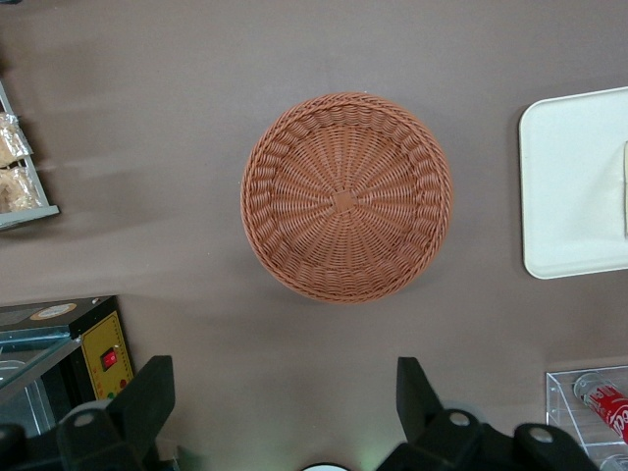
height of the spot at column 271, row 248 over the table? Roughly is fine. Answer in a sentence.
Its height is 39 millimetres.
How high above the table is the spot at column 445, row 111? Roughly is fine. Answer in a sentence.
It's 0 millimetres up.
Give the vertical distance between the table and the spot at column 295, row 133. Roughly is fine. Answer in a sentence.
Its height is 32 millimetres.
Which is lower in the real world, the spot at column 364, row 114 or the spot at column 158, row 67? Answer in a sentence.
It's the spot at column 158, row 67.
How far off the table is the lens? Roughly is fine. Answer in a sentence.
It's 580 millimetres up.
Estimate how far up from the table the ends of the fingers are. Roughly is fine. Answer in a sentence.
The tips are 433 millimetres up.
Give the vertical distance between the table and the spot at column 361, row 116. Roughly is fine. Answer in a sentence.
It's 34 millimetres up.
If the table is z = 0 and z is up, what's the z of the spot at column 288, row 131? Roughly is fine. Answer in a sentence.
It's 45 millimetres up.
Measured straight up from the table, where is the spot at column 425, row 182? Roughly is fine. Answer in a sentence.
It's 32 millimetres up.
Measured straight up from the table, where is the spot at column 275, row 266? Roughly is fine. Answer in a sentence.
Its height is 48 millimetres.
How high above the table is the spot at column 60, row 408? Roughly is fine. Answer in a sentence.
It's 127 millimetres up.
